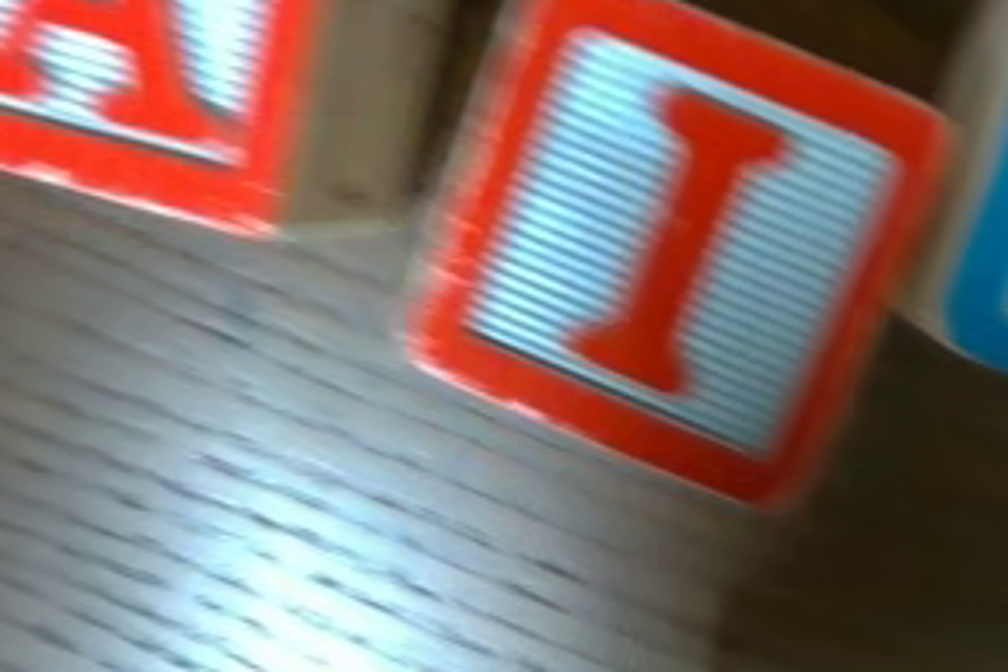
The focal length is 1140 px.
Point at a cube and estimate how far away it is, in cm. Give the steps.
Position in the image: (687, 190)
Edges: (587, 436), (749, 33)
Apparent size = sqrt((749 - 587)^2 + (436 - 33)^2) = 434 px
True size ≈ 2.9 cm
Distance = focal length * true size / apparent size = 1140 * 2.9 / 434 = 7.6 cm
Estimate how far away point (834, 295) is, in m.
0.076
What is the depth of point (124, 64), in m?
0.078
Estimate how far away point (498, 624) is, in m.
0.117
